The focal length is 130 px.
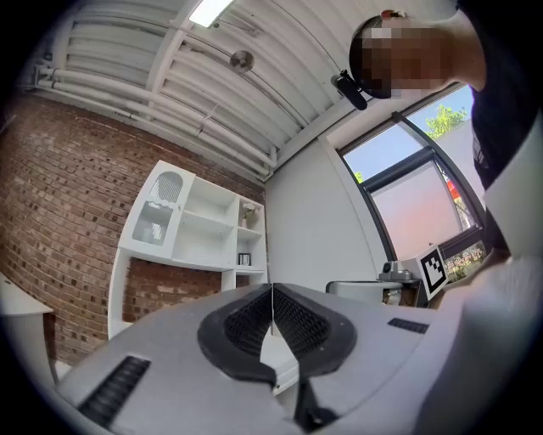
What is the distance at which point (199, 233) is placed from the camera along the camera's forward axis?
99.7 cm

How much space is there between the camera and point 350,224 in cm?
93.4

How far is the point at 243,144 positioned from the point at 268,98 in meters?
0.671

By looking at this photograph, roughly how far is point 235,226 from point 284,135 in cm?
148.7

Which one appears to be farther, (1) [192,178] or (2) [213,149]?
(2) [213,149]

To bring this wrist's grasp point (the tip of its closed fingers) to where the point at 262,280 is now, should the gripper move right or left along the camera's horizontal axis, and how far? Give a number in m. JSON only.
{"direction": "left", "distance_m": 0.088}

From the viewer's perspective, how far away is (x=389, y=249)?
0.810 m

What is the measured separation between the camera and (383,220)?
3.125 feet

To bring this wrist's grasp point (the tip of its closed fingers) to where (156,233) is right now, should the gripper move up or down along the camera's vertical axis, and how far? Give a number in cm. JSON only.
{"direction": "down", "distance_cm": 4.2}

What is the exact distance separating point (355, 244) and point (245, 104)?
1.883 metres

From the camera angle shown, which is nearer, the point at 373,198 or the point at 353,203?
the point at 353,203

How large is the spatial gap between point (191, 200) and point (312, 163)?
136.8 centimetres

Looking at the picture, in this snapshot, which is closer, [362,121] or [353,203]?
[353,203]

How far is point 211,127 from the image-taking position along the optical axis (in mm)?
1107

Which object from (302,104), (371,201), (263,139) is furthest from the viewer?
(263,139)

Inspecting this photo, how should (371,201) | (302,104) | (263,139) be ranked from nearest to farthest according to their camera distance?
(371,201) → (302,104) → (263,139)

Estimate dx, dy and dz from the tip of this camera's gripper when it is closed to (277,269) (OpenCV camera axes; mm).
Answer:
(42, 524, 1220)

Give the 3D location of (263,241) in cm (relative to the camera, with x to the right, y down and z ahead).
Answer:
(-8.0, 22.6, 113.5)

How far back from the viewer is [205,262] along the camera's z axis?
2.386 feet

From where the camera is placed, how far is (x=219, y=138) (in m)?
1.323

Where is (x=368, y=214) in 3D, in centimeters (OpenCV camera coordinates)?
(72.8, -1.5, 84.0)

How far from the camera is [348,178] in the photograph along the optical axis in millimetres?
1039

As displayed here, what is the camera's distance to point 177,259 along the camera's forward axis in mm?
620

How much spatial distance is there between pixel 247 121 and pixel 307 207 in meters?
1.350

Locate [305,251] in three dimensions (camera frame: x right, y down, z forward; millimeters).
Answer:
(312, 330, 1153)

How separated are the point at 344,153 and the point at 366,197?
28.15 inches

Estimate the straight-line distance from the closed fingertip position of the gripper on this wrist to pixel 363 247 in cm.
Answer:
97.9
